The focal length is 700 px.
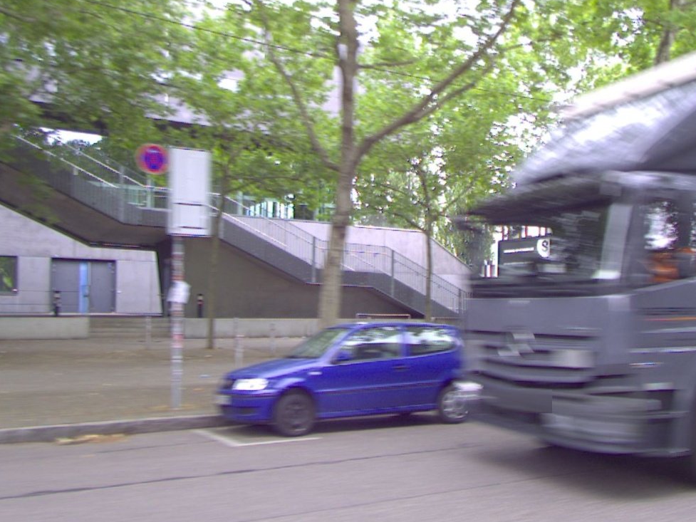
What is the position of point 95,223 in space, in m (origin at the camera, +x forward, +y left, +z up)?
(27.11, 9.66, 1.33)

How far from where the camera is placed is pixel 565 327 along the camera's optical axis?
6443 mm

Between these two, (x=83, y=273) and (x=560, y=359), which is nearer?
(x=560, y=359)

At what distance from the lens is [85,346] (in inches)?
729

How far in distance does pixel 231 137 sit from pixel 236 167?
0.90m

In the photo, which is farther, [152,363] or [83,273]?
[83,273]

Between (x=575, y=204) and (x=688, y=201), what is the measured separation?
3.48ft

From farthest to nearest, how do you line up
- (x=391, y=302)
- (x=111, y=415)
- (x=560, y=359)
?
(x=391, y=302)
(x=111, y=415)
(x=560, y=359)

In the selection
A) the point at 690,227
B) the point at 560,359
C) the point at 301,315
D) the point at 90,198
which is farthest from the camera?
the point at 301,315

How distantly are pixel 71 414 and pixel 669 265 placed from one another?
7.49 metres

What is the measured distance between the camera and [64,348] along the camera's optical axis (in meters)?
17.8

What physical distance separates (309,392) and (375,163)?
47.6 feet

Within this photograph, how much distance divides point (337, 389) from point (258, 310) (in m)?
20.1

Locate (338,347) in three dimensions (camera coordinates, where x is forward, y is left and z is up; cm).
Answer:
(894, 12, -107)

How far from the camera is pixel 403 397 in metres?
9.41

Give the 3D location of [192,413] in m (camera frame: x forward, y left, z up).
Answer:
(10.01, 2.24, -2.11)

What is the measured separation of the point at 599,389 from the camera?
616cm

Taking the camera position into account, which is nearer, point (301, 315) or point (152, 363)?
point (152, 363)

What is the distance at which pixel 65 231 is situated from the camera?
34.5 m

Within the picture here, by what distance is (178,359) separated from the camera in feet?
51.9

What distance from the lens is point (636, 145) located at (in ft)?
21.4

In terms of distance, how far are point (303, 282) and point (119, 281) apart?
1189 centimetres

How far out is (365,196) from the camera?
71.7 ft
